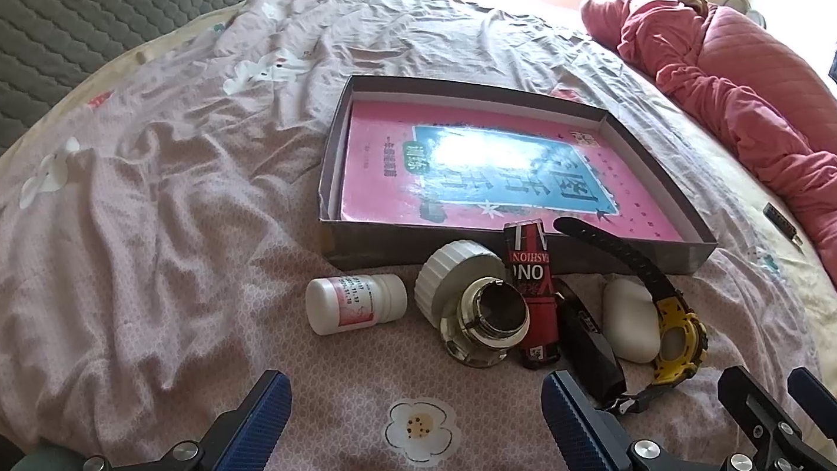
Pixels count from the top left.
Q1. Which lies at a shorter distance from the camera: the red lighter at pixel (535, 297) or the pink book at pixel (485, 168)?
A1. The red lighter, by the look of it.

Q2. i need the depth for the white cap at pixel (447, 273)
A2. It's 17.7 centimetres away.

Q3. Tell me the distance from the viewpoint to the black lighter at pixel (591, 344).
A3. Roughly 18.2 centimetres from the viewpoint.

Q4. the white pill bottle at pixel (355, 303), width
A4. It measures about 2.6 centimetres.

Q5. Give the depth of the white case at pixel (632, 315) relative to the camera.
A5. That's 20.6 centimetres.

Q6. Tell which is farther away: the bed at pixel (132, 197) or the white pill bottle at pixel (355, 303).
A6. The bed is more distant.

